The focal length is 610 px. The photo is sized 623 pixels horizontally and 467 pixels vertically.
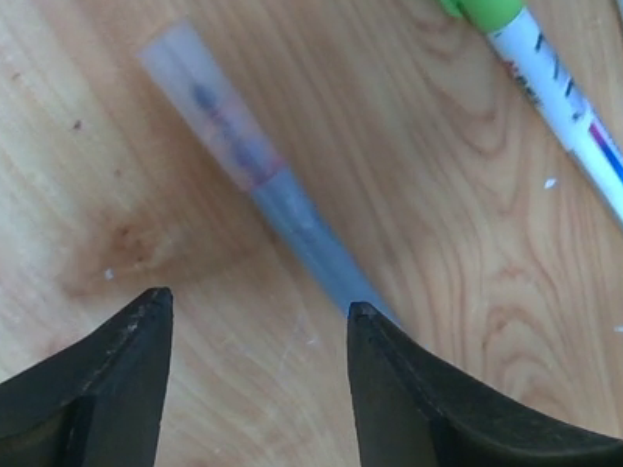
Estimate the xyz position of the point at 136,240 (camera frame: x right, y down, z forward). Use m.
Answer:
(-0.043, 0.002, 0.146)

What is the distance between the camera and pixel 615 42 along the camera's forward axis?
15.8 cm

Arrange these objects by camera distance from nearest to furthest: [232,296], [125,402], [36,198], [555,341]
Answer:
[125,402]
[36,198]
[232,296]
[555,341]

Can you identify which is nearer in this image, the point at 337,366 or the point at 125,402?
the point at 125,402

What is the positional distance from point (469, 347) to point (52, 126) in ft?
0.438

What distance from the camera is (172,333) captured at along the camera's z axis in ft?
0.498

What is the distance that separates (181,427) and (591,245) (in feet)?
0.428

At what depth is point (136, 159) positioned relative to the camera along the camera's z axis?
0.138m

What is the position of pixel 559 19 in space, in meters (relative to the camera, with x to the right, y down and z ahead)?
(0.060, -0.052, 0.151)

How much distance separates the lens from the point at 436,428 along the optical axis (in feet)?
0.252

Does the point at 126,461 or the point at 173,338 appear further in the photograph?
the point at 173,338

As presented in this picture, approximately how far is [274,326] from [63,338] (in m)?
0.056

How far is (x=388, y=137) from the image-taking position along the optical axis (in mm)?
152

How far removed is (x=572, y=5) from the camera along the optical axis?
15.0cm

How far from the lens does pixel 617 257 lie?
0.618ft

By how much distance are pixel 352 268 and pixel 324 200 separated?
22mm

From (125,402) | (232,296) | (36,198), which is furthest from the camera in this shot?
(232,296)

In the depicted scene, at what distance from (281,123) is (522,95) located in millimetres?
62

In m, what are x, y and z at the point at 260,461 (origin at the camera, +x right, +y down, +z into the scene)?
(-0.016, 0.071, 0.187)

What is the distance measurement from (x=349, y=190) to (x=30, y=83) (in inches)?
3.10

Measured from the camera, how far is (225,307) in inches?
6.33

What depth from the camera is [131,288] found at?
151 mm

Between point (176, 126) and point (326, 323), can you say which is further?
point (326, 323)
